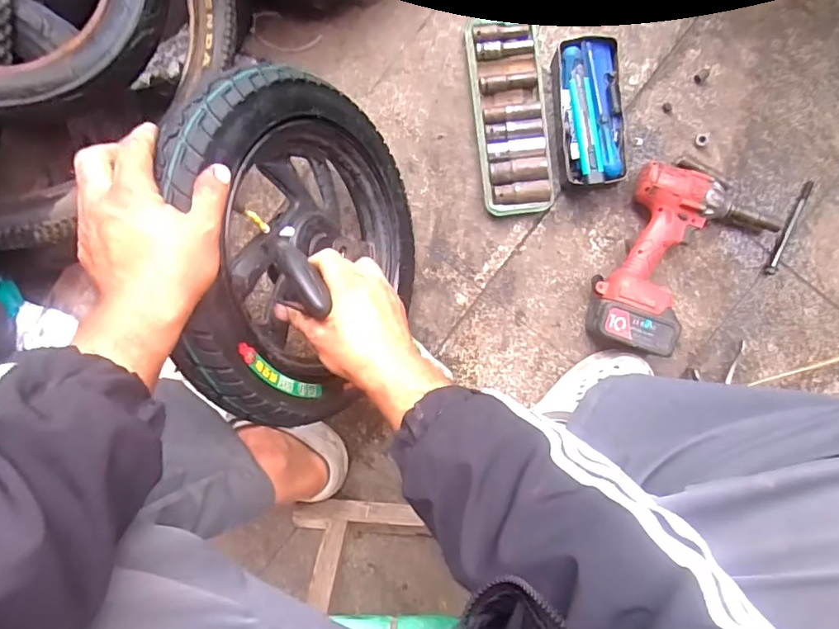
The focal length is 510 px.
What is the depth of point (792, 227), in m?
0.729
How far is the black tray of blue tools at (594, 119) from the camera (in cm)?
70.9
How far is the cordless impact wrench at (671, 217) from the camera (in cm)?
70.3
